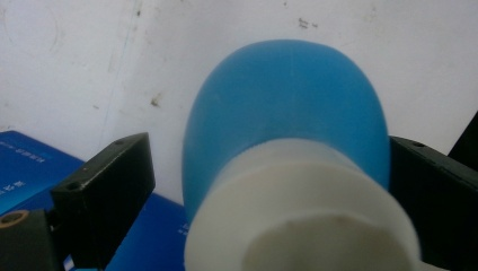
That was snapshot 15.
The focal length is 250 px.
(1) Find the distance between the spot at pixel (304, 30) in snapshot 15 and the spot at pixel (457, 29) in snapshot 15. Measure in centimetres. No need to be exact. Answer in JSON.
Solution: {"value_cm": 12}
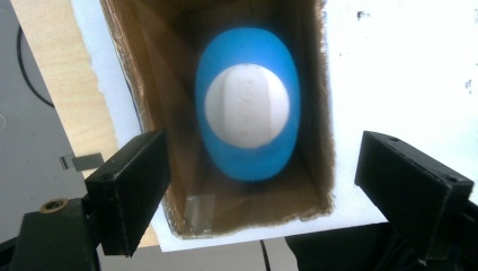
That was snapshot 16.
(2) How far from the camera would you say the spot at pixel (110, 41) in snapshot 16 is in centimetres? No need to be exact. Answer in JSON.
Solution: {"value_cm": 28}
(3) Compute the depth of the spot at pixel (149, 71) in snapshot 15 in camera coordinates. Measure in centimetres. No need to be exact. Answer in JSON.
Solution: {"value_cm": 22}
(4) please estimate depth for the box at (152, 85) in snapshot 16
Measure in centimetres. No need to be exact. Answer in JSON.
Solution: {"value_cm": 14}
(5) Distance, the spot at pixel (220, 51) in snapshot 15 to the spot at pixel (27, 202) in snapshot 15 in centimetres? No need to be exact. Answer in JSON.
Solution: {"value_cm": 18}
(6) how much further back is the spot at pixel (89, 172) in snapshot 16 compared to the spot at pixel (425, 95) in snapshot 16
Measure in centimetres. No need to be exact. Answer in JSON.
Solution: {"value_cm": 8}
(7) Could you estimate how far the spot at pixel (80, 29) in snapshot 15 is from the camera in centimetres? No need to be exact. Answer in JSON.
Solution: {"value_cm": 21}
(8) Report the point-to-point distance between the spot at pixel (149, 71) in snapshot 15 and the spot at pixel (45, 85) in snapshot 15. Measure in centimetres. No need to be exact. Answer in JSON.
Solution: {"value_cm": 10}
